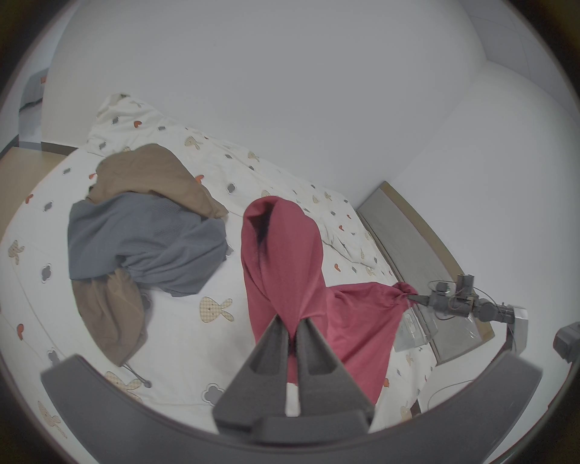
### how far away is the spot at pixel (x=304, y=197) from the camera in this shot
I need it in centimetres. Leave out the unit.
87.8

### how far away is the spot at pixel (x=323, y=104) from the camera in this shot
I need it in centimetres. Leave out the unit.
75.5

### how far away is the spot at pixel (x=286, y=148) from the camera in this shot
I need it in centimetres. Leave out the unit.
91.9

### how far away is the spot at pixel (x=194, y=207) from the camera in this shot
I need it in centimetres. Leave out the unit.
30.8

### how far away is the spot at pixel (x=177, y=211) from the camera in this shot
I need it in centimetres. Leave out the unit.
28.1

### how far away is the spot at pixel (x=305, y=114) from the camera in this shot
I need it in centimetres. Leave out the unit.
78.8

